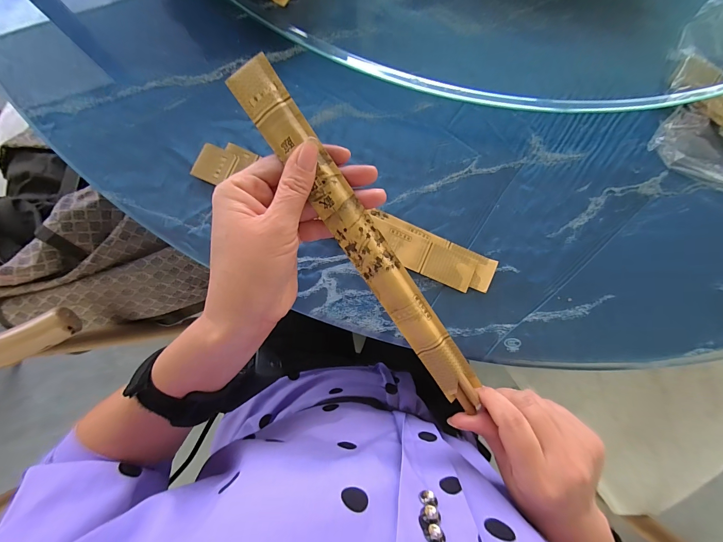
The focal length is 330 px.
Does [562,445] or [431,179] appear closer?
[562,445]

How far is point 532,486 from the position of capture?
20.3cm

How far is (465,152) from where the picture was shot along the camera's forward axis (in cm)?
30.9

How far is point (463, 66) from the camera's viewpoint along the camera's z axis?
12.52 inches

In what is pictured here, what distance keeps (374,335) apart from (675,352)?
0.274m

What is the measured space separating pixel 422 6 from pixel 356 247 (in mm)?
264

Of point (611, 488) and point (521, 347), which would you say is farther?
point (611, 488)

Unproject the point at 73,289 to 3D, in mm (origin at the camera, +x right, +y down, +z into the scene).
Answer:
(-413, 26, 470)

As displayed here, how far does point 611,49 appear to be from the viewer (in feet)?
1.036

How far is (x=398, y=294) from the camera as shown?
22.6cm

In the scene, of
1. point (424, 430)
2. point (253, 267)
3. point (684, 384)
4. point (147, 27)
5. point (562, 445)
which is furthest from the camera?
point (684, 384)

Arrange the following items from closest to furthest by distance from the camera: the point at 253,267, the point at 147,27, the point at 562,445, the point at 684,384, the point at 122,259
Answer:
1. the point at 253,267
2. the point at 562,445
3. the point at 147,27
4. the point at 122,259
5. the point at 684,384

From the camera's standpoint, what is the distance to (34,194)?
1.801 ft

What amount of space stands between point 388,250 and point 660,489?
2.455 ft

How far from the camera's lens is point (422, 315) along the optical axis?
229 mm

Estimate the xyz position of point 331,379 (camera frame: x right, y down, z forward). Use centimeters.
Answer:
(-3.8, 13.7, 41.4)

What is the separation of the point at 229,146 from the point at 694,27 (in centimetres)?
45.3

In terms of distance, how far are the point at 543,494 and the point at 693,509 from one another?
1347 mm

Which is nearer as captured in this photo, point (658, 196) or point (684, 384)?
point (658, 196)

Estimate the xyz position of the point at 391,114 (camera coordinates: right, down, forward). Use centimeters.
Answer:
(2.9, -14.9, 31.1)

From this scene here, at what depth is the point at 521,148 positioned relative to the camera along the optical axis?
31.1cm

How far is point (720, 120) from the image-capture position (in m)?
0.302

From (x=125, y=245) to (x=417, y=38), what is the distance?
1.582ft
